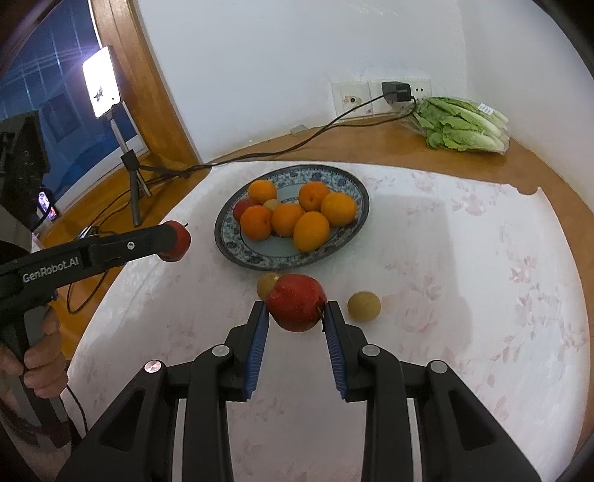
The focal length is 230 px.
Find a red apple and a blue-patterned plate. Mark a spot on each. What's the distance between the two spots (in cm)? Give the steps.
Red apple: at (296, 301), depth ≈ 10.8 cm
Blue-patterned plate: at (275, 253), depth ≈ 22.7 cm
Offset across the image ≈ 3.0 cm
Depth offset = 22.7 − 10.8 = 11.9 cm
Distance = √(offset across the image² + depth offset²) = √(3.0² + 11.9²) = 12.3 cm
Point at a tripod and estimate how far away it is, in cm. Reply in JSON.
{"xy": [129, 158], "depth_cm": 34.7}
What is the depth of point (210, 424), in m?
0.045
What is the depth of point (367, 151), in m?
0.345
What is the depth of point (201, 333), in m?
0.188
